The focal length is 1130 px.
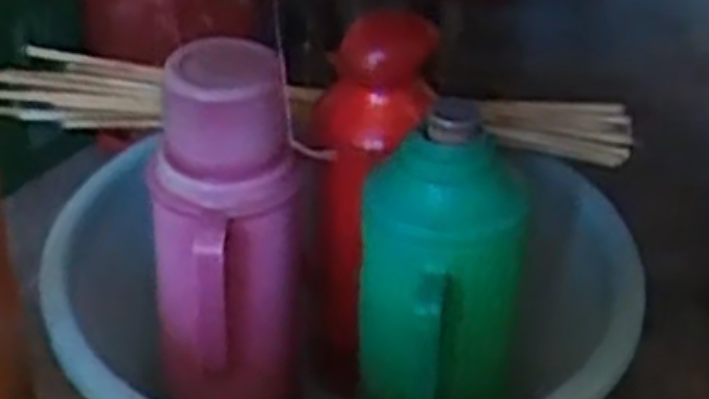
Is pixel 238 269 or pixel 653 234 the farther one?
pixel 653 234

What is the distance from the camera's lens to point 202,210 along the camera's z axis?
80.0 centimetres

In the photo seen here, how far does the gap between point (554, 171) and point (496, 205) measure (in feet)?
0.63

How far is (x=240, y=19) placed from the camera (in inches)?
49.97

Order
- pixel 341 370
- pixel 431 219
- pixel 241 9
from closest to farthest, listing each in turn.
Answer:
pixel 431 219 < pixel 341 370 < pixel 241 9

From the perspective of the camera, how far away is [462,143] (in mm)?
749

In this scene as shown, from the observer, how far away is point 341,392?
951 millimetres

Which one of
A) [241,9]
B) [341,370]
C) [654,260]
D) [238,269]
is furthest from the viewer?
[241,9]

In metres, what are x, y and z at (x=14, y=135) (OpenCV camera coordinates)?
(-0.319, -0.061, 1.062)

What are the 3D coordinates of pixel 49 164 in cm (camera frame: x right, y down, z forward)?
(-29.5, -3.4, 109.2)

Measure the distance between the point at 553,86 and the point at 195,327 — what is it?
2.540ft

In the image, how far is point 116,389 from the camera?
2.521 ft

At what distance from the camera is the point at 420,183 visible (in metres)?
0.76

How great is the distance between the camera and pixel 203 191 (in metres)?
0.79

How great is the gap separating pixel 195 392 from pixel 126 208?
166 mm

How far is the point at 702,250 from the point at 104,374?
633 millimetres

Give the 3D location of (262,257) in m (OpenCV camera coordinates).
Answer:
(-0.068, 0.043, 0.833)

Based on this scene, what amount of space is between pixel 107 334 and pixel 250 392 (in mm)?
123

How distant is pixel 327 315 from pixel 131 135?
0.27m

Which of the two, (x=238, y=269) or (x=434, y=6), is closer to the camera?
(x=238, y=269)

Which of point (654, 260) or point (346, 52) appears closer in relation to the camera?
point (346, 52)

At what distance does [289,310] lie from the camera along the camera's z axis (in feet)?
2.85

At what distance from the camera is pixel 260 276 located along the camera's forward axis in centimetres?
84.4
